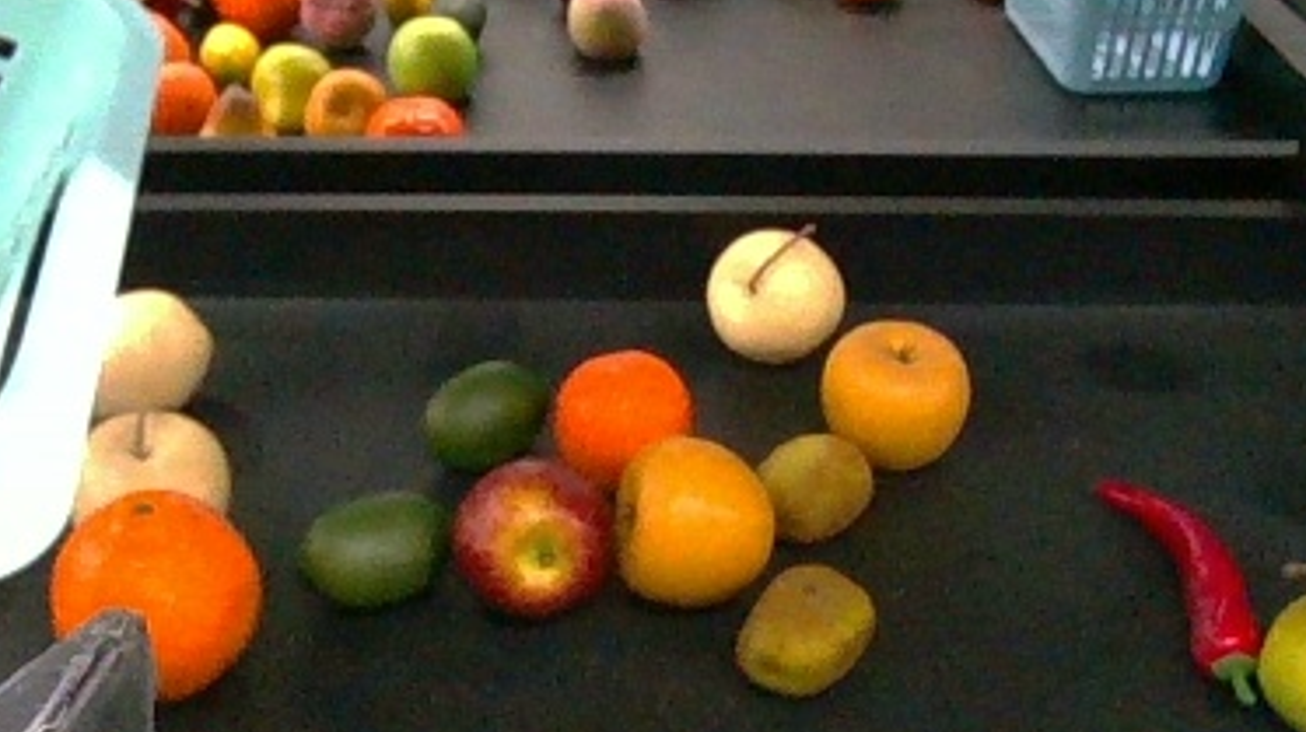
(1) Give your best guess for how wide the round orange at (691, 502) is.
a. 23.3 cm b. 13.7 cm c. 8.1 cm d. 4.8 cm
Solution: c. 8.1 cm
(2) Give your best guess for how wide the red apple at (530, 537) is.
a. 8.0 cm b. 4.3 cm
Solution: a. 8.0 cm
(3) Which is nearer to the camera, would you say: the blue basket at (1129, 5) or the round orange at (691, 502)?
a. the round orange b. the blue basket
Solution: a. the round orange
